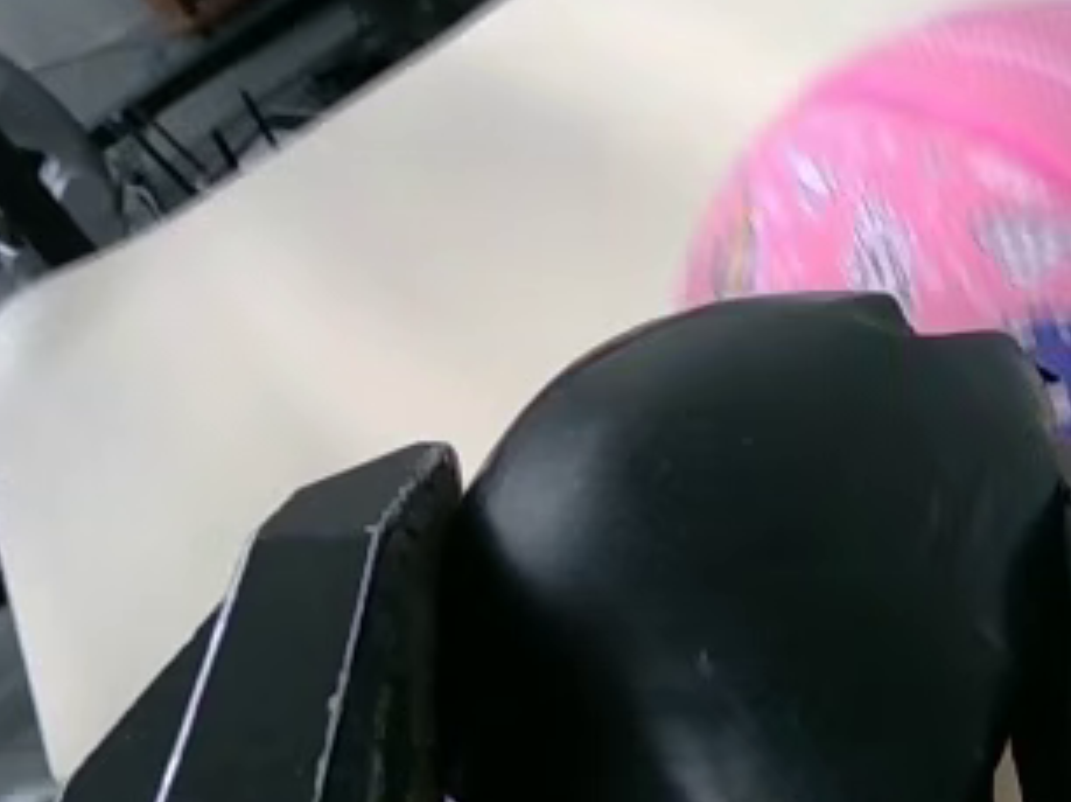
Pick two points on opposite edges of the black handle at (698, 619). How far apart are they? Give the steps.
Actual span ≈ 3.8 cm
Opposite edges: (442, 619), (1055, 619)
Apparent span = 1055 - 442 = 613 px
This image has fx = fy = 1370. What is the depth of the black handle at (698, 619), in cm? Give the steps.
Depth = focal length · actual span / apparent span = 1370 · 3.8 / 613 = 8.5 cm
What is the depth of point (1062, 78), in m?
0.255
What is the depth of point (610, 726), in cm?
7.7
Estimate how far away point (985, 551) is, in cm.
8.0
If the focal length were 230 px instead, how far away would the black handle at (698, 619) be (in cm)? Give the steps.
Depth = focal length · actual span / apparent span = 230 · 3.8 / 613 = 1.4 cm
